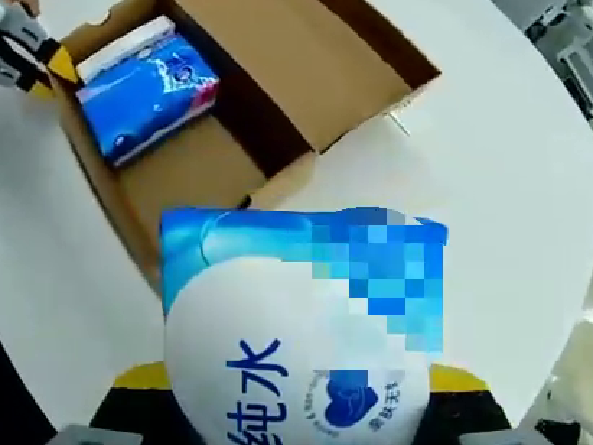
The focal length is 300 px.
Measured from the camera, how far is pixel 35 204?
0.266m

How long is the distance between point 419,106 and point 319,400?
404 millimetres

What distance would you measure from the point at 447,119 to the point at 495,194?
127mm

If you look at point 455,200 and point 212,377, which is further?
point 455,200

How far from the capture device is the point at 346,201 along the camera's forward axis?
32.7 centimetres

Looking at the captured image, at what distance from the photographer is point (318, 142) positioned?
23.3 cm

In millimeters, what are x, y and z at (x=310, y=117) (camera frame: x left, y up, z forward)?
(-12, 85, 239)

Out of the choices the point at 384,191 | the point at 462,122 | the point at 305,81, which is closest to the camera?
the point at 305,81

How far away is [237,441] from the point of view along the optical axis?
0.067 m

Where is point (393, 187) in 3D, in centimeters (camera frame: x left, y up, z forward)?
(-11.2, 4.1, 34.1)

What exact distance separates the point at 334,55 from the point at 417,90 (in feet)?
0.292

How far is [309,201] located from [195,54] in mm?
199

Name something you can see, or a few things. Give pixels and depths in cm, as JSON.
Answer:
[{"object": "worktop", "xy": [497, 163], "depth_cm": 38.3}, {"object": "shoe box", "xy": [237, 64], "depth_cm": 24.0}]

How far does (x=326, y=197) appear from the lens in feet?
1.063

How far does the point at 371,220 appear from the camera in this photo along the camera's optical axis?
0.086 meters

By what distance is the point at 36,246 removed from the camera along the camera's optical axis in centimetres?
25.7

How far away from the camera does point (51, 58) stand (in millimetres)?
208

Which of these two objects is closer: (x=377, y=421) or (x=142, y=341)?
(x=377, y=421)
